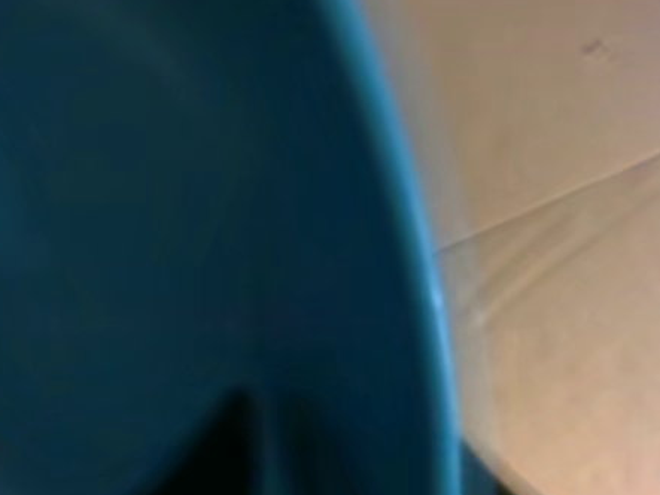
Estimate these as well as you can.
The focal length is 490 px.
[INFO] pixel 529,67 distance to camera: 47.5cm
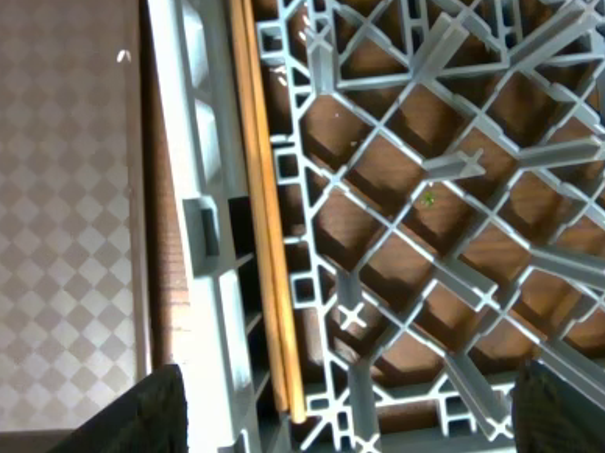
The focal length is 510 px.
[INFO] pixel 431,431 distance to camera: 28.1cm
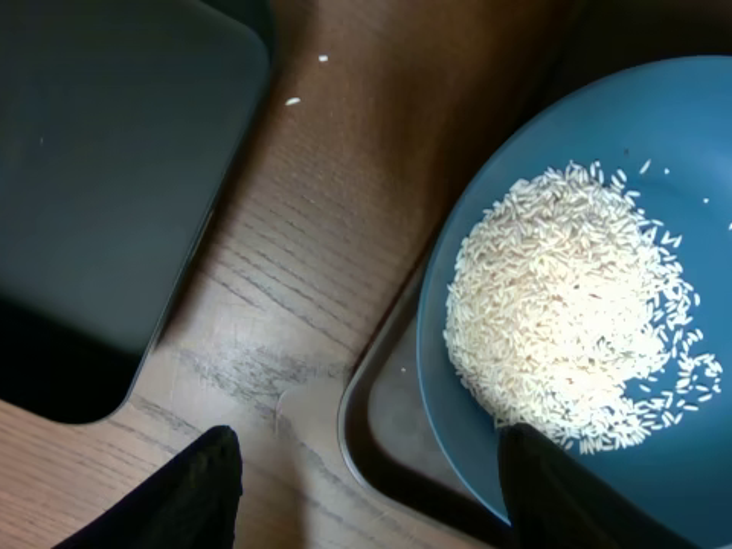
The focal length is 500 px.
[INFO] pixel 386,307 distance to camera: 23.2cm
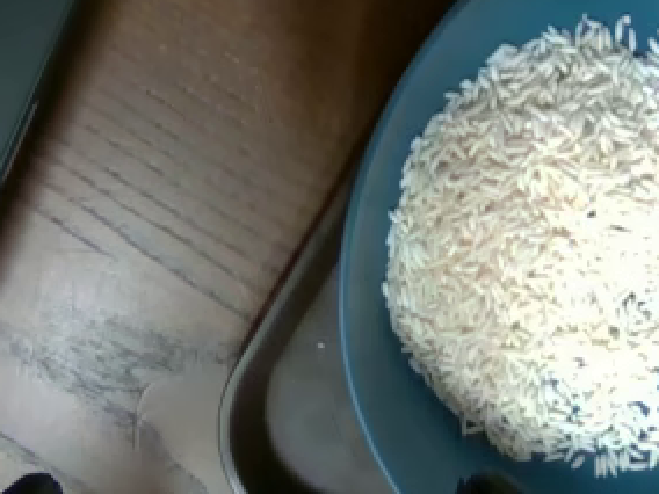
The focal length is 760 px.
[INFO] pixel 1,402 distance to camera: 23.3cm
